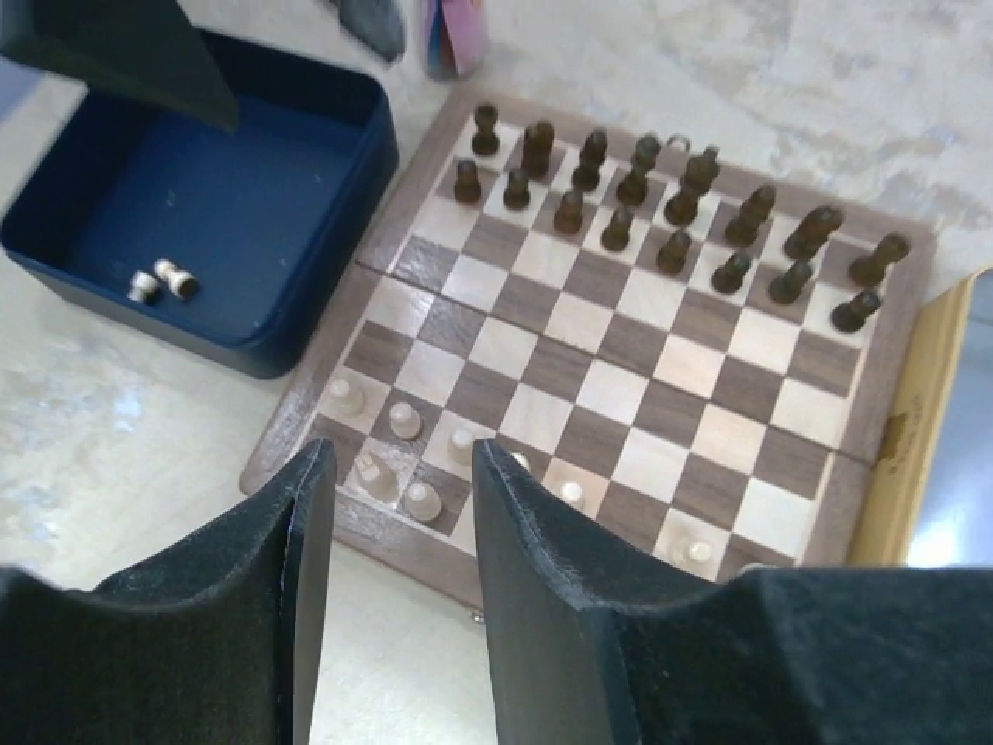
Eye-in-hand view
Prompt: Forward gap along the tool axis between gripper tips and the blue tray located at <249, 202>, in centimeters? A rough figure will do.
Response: About 29 cm along the axis.

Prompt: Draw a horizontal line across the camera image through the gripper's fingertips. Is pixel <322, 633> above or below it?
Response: In the camera image, pixel <322, 633> is below the gripper's fingertips.

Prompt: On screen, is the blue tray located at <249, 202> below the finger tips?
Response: No.

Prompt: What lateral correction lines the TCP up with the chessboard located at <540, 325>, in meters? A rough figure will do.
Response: About 0.07 m right.

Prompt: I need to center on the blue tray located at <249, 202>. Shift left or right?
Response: For the blue tray located at <249, 202>, it's left.

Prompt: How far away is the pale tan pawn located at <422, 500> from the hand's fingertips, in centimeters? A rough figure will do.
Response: 20 cm.

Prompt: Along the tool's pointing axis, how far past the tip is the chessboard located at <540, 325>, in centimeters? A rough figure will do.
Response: Around 17 cm to go.

